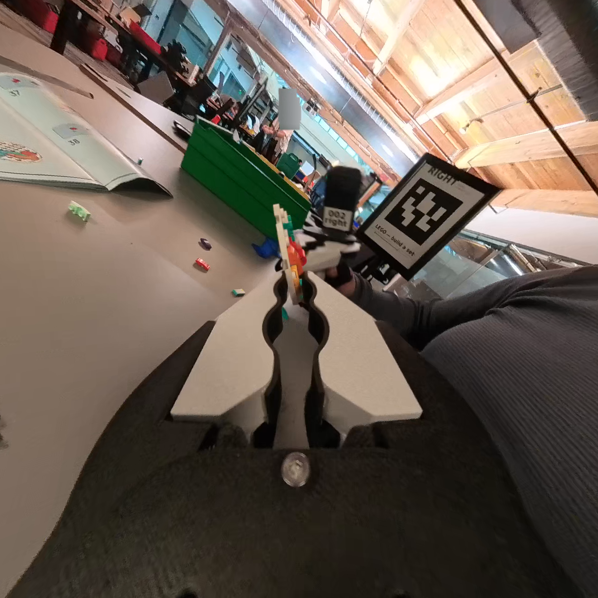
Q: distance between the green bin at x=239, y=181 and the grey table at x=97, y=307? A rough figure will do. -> ~43cm.
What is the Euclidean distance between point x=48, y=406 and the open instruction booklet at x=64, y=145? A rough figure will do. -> ~30cm.
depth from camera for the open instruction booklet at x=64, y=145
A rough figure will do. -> ~27cm.
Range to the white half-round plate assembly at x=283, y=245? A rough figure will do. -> ~13cm.
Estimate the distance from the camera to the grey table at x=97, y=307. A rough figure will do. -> ~17cm.
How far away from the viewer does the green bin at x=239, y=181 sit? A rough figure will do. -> ~52cm.
